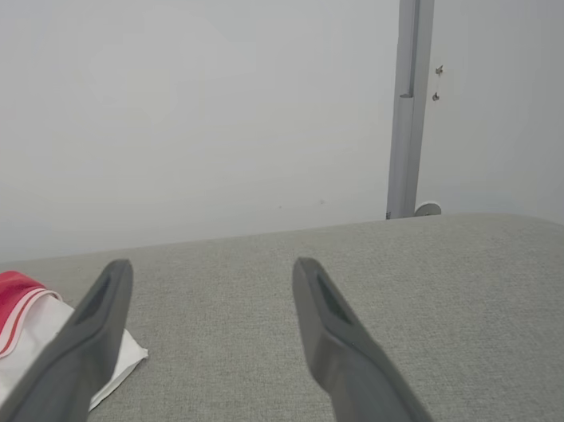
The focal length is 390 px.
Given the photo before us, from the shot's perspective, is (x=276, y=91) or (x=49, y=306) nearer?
(x=49, y=306)

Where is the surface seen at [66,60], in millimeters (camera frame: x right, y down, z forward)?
(-293, -209, 495)

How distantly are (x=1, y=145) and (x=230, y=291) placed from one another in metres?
0.44

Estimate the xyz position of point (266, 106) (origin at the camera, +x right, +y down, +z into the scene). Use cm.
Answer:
(-2.3, -15.0, 56.9)

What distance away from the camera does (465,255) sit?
42.2 cm

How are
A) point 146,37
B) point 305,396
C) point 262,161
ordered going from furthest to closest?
point 262,161 → point 146,37 → point 305,396

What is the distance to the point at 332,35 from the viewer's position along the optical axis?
54.3 cm

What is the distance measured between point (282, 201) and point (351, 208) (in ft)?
0.36

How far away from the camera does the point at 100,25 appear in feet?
1.59

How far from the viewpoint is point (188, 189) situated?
603 mm

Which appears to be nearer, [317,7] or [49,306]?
[49,306]

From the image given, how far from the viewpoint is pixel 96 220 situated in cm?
60.1

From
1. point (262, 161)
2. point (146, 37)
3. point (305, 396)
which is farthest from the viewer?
point (262, 161)

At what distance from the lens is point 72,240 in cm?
61.0

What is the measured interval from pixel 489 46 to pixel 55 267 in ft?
2.24

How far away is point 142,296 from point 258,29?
14.79 inches

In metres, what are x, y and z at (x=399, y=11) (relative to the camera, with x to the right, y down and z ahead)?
(0.151, -0.261, 0.544)

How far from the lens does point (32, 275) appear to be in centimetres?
41.6

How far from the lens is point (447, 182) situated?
731 millimetres

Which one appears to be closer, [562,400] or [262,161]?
[562,400]

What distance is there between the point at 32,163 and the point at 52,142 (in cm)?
5.0

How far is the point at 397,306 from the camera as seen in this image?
0.35m

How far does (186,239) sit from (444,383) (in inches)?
17.48
